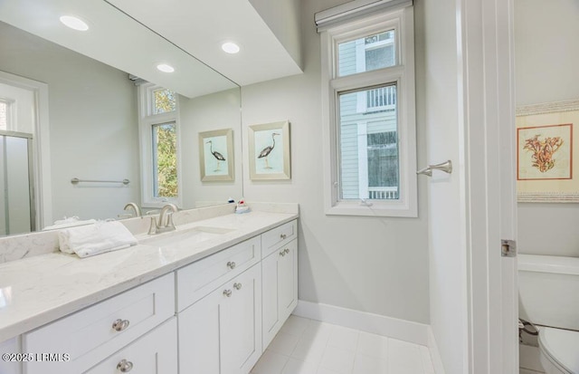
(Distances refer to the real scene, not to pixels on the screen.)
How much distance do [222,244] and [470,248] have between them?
100 centimetres

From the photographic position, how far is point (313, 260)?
193 centimetres

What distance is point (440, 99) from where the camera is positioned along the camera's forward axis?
3.80 ft

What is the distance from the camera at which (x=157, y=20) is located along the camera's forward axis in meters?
1.29

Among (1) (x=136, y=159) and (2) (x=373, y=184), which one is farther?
(2) (x=373, y=184)

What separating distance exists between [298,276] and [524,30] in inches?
91.2

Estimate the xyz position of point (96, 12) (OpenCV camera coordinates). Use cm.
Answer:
(-102, -93, 117)

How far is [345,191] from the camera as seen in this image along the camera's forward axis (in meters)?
1.93

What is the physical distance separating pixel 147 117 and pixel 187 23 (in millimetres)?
626

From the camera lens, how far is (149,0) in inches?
45.0

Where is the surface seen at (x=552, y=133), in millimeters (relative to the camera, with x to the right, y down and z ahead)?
(1568, -318, 1318)

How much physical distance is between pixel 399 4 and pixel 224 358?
2455 mm

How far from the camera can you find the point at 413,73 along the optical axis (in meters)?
1.59

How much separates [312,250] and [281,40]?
164 cm

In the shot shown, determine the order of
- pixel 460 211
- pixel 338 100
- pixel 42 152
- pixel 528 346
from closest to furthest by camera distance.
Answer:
1. pixel 460 211
2. pixel 42 152
3. pixel 528 346
4. pixel 338 100

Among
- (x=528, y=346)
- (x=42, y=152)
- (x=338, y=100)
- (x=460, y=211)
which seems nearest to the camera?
(x=460, y=211)

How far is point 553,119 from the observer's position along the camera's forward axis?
132 centimetres

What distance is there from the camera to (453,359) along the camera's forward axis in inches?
39.8

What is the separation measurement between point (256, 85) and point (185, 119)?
76cm

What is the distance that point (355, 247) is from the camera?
1.80 meters

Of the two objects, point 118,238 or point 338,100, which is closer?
point 118,238

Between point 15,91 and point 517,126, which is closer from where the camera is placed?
point 15,91

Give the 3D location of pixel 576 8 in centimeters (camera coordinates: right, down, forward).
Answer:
(168, -104, 129)
